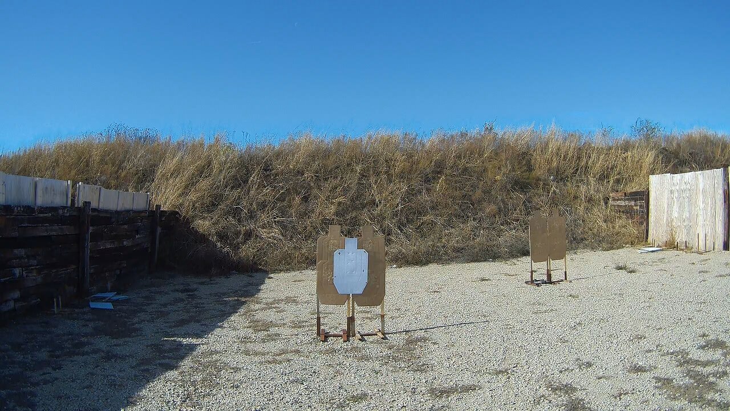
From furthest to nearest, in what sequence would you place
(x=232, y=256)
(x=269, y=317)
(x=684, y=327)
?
(x=232, y=256) > (x=269, y=317) > (x=684, y=327)

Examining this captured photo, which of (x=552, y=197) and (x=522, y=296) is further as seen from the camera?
(x=552, y=197)

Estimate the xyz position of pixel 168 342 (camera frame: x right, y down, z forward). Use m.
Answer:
(-2.19, 1.53, 5.93)

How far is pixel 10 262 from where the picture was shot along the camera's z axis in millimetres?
6605

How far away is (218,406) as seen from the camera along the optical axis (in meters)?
4.05

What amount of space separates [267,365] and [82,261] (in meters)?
4.63

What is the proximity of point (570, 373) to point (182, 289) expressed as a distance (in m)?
7.54

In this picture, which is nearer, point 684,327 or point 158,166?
point 684,327

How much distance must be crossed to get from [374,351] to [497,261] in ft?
24.7

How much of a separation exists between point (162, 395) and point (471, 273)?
304 inches

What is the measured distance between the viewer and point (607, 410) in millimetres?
3777

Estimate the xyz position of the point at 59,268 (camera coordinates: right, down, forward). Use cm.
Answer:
(-438, 90, 761)

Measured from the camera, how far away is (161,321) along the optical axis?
7.14 meters

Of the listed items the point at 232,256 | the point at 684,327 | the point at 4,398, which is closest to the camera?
the point at 4,398

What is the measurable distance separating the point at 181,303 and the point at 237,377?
4.25 m

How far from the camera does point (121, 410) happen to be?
12.9 feet

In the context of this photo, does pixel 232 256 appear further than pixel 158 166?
No

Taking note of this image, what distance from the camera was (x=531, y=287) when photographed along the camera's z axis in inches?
350

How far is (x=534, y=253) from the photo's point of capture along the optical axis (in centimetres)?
931

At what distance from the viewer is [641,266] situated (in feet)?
33.2

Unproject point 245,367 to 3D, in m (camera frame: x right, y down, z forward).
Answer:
(-1.13, 1.53, 5.02)

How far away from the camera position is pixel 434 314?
23.9 feet

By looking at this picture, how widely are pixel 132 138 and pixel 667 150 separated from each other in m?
17.3
